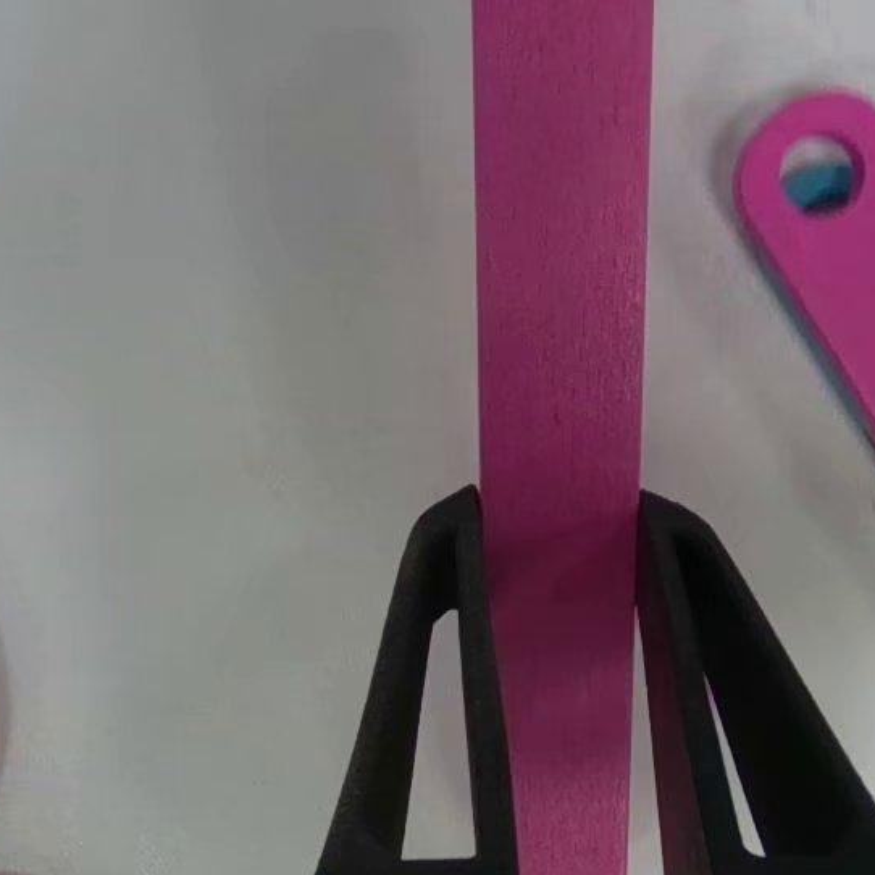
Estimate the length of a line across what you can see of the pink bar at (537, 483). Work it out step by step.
Actual span ≈ 1.8 cm
Edge pixels: (478, 483), (640, 483)
Span in the image = 640 − 478 = 162 px
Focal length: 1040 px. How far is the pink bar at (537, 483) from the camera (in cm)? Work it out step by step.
Distance = focal length × actual span ÷ span in the image = 1040 × 1.8 ÷ 162 = 11.6 cm
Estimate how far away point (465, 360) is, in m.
0.14
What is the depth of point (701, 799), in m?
0.09
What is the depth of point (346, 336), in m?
0.14
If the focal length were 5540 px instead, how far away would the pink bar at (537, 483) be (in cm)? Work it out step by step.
Distance = focal length × actual span ÷ span in the image = 5540 × 1.8 ÷ 162 = 61.6 cm
